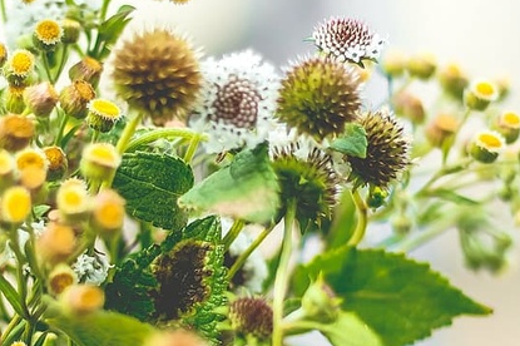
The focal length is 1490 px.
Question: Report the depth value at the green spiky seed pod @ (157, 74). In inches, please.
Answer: 12.6 inches

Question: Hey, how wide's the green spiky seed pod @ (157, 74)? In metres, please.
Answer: 0.019 metres

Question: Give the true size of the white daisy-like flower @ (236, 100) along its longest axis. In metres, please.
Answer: 0.023 metres

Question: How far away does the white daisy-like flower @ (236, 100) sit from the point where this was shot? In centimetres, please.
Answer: 32.8 centimetres

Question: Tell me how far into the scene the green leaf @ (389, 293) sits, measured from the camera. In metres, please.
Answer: 0.327 metres

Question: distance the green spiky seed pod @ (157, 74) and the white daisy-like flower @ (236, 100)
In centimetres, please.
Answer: 2.0 centimetres

